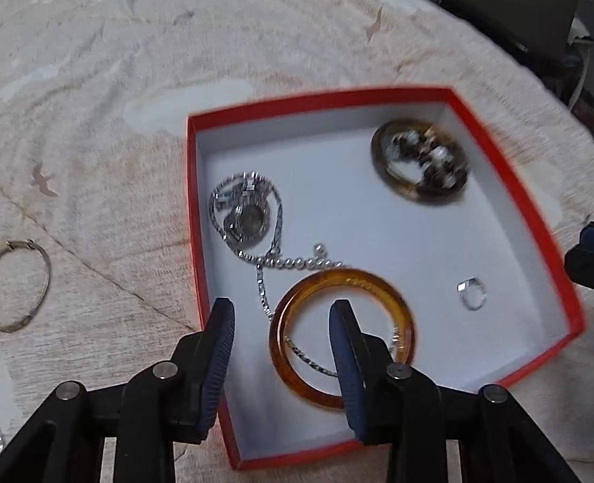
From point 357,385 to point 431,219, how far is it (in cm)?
15.8

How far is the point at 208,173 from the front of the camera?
0.718 ft

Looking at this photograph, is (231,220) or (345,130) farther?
(345,130)

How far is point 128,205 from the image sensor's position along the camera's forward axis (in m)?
0.197

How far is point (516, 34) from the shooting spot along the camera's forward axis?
1.979 ft

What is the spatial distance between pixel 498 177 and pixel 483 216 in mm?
31

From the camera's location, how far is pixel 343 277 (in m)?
0.179

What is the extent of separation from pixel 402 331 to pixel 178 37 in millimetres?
379

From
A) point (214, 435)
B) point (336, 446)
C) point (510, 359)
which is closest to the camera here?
point (336, 446)

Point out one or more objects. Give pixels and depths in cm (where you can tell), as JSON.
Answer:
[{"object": "thin metal bracelet", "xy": [17, 285]}, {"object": "translucent amber bangle", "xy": [280, 336]}, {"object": "small silver ring", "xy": [472, 294]}, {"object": "dark brown bangle", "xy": [418, 170]}, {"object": "silver wristwatch", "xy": [247, 218], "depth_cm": 20.2}, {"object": "cream bedspread", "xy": [60, 74], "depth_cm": 28.2}]

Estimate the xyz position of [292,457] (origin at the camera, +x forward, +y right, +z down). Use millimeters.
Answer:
(116, -1, 90)

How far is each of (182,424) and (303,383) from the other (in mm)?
97

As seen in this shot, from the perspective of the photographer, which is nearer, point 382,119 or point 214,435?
point 214,435

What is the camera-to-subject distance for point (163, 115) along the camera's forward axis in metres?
0.237

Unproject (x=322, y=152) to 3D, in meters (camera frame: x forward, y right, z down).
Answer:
(0.231, 0.018, -0.064)

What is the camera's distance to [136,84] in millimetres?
260

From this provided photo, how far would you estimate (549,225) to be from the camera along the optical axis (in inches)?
7.84

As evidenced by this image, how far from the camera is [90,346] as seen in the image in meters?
0.154
